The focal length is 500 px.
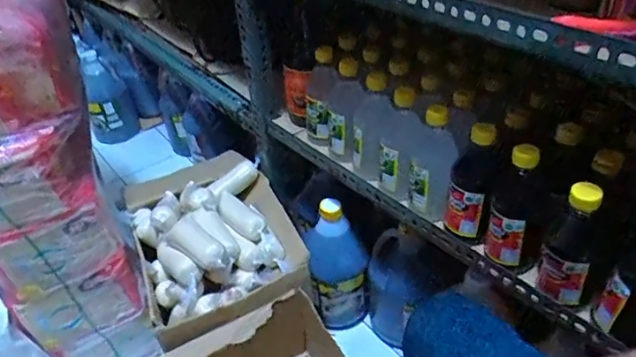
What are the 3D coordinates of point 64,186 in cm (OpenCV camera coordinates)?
(-38.4, 1.3, 75.7)

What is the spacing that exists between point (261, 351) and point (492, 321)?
1.629 ft

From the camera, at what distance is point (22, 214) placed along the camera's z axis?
738 mm

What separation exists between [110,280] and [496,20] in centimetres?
73.9

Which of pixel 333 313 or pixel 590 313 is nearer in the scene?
pixel 590 313

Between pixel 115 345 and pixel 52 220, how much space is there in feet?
0.965

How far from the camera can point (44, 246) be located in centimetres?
78.1

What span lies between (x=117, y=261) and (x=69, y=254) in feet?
0.275

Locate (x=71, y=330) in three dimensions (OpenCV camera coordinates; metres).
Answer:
(-0.430, 0.264, 0.868)

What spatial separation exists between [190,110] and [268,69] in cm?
53.2

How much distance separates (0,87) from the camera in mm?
672

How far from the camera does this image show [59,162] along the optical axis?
0.744m

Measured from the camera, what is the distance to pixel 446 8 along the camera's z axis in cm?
50.7

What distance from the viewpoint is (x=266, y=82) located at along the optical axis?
941 millimetres

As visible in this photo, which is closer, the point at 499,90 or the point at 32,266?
the point at 499,90

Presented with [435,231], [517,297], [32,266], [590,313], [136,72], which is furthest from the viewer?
[136,72]

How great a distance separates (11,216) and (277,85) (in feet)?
1.588

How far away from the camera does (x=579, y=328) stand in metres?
0.570

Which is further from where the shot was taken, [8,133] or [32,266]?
[32,266]

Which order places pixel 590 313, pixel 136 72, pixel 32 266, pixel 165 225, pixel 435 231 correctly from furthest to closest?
pixel 136 72 > pixel 165 225 > pixel 32 266 > pixel 435 231 > pixel 590 313

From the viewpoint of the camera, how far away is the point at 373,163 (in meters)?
0.765

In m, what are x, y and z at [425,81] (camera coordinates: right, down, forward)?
(0.156, -0.140, 0.723)

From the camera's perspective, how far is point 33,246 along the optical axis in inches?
30.25
